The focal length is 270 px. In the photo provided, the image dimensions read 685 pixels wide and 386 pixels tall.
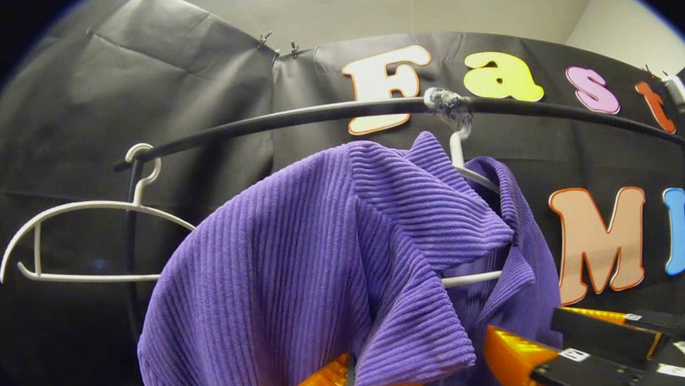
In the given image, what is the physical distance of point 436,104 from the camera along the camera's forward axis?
0.718 ft

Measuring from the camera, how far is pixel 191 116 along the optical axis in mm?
551

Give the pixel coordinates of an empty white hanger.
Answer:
(78, 205)

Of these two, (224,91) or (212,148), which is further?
(224,91)

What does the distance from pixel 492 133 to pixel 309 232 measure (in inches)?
24.74

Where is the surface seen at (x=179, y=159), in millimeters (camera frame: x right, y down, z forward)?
(-355, -95, 504)

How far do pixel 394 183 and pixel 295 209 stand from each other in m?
0.050

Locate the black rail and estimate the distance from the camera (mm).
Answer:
(293, 114), 248 mm

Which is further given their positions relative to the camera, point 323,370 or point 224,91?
point 224,91

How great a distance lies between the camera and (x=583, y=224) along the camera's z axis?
0.409m

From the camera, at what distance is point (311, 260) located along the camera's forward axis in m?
0.115

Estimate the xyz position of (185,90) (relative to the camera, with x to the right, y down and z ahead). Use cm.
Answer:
(-39.0, -30.3, 53.9)

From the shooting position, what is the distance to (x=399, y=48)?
31.34 inches

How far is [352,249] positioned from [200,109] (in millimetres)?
650

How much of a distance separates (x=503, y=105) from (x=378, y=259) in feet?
0.715

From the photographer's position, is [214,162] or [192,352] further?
[214,162]

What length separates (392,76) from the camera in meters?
0.730

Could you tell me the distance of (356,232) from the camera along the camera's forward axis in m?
0.120

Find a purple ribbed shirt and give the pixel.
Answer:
[277, 259]

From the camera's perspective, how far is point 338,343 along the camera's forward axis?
0.347ft
